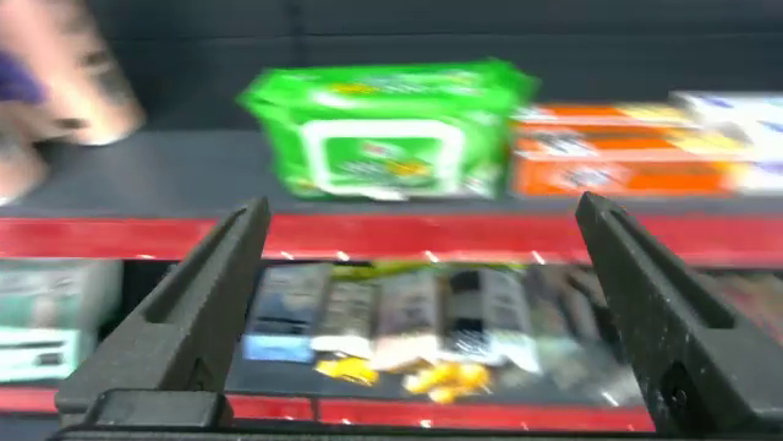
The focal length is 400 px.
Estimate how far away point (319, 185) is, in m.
0.361
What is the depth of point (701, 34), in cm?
55.3
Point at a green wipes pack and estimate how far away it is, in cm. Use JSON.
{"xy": [387, 132], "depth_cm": 32.1}
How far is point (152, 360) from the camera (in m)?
0.071
